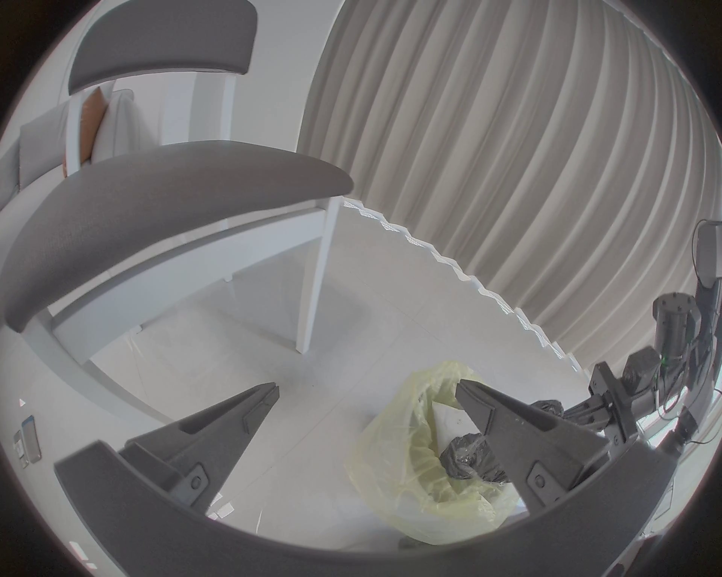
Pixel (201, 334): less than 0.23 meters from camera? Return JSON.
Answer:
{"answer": false}
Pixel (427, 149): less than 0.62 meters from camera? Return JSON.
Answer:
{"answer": false}
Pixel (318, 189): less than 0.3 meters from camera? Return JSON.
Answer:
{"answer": true}
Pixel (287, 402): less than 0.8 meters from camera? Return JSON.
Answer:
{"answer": true}
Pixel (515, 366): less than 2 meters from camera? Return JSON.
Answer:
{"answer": true}
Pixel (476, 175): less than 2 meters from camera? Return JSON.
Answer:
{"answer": true}
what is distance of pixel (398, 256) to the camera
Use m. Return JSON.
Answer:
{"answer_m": 1.104}
